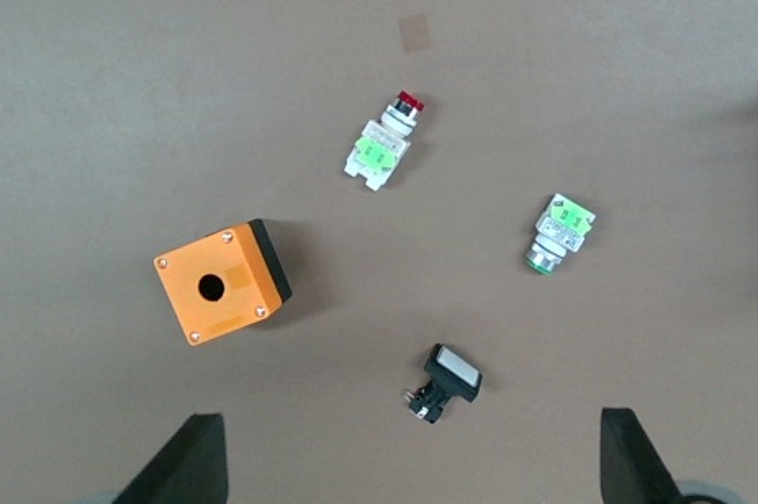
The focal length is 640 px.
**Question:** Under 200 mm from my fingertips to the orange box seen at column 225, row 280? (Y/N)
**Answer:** N

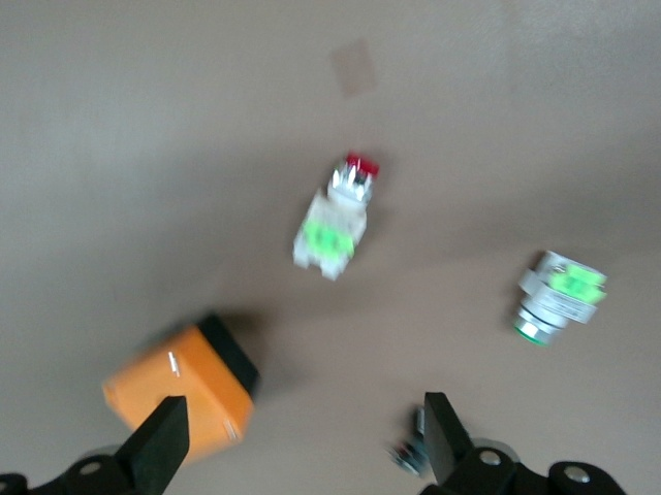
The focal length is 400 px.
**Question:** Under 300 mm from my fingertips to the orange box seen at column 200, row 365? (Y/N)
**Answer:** Y

